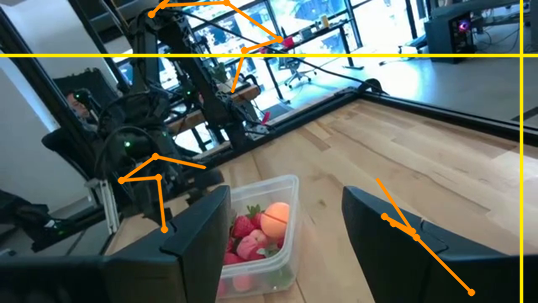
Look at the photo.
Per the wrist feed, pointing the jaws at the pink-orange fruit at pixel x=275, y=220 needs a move down.
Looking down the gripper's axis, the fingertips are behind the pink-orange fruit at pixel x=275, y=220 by 23 cm.
